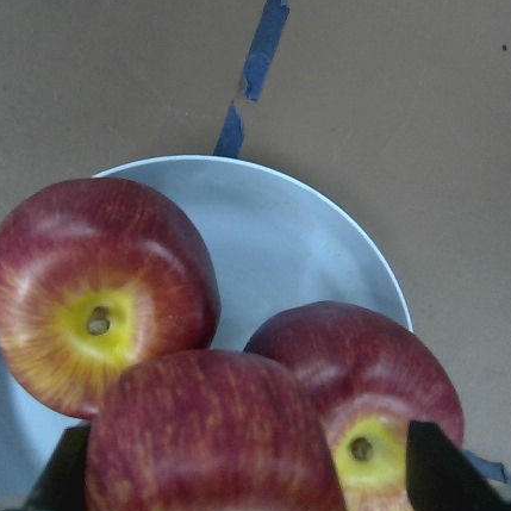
claw alignment to the darker red apple at pixel (x=209, y=436) ... left 11 mm / up 22 mm
